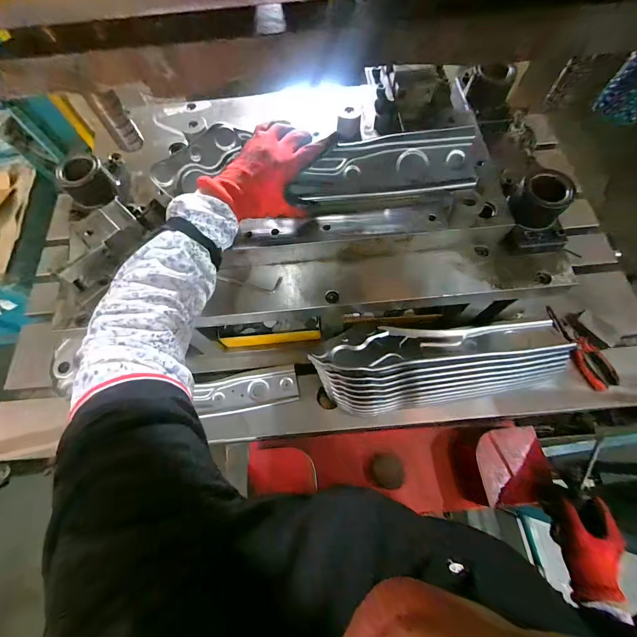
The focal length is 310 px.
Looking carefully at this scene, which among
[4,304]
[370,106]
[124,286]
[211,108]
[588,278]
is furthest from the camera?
[4,304]

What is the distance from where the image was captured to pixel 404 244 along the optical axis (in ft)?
1.533

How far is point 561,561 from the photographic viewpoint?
16.96 inches

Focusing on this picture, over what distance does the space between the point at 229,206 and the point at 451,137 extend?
0.314m

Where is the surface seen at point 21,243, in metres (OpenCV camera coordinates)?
(-1.471, -0.373, 1.545)

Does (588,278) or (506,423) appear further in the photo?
(588,278)

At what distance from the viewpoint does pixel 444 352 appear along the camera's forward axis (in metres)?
0.565

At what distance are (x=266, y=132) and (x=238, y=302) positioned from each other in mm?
312

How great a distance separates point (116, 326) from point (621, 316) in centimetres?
120.2

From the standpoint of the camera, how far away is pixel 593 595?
395 mm

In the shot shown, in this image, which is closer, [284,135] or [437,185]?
[284,135]

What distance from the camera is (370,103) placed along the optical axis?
1.759ft

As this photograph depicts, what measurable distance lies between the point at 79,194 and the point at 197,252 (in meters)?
0.350

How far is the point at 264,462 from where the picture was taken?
56.3 cm

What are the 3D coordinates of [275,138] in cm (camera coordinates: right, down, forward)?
(-5.4, -22.3, 38.5)

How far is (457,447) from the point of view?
58.5 centimetres

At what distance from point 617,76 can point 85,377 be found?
576mm

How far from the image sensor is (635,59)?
30.2 cm

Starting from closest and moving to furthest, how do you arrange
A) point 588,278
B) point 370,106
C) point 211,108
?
1. point 370,106
2. point 211,108
3. point 588,278

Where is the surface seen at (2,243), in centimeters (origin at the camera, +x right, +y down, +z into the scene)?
(-154.4, -36.6, 152.3)

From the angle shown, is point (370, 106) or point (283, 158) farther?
point (370, 106)

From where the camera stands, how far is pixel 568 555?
431 mm

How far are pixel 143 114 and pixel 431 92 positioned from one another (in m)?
0.552
